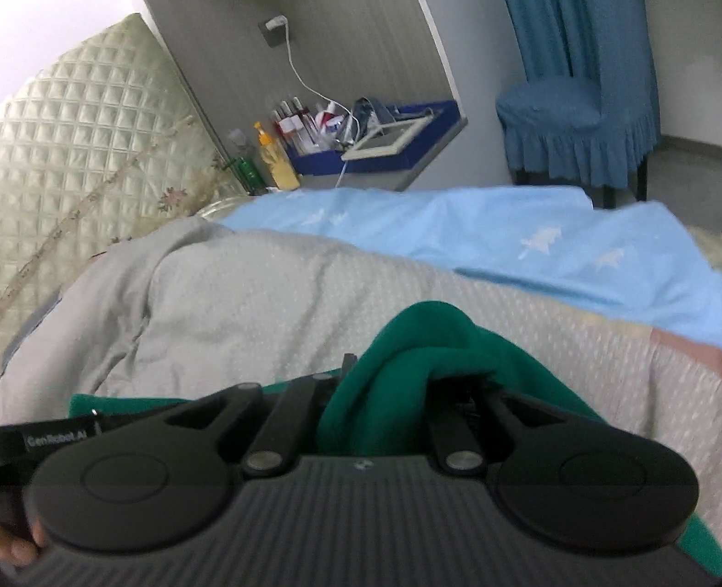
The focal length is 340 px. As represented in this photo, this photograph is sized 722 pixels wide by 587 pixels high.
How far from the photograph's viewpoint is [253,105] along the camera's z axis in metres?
0.844

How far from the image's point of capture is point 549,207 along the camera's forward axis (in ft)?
0.896

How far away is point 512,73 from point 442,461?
151.4 cm

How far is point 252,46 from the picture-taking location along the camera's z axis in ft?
2.567

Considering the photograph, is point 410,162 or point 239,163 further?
point 239,163

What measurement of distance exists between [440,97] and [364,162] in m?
0.360

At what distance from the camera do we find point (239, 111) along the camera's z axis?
81.8cm

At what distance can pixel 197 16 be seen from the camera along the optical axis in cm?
62.4

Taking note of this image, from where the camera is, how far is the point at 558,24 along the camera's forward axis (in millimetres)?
948

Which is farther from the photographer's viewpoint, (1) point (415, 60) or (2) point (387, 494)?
(1) point (415, 60)

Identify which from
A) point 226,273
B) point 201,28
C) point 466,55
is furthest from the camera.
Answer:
point 466,55

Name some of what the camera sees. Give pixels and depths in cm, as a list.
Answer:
- blue chair [576, 130]: 74.6 cm

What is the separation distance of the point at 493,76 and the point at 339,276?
46.16 inches

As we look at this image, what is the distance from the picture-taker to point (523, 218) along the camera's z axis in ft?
0.883

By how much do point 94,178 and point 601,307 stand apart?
2.848 ft

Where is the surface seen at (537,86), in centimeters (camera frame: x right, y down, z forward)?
(66.2, -77.0, 97.8)

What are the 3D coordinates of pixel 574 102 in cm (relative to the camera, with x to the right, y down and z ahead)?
(66.7, -58.9, 78.5)

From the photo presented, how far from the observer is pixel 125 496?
39 millimetres
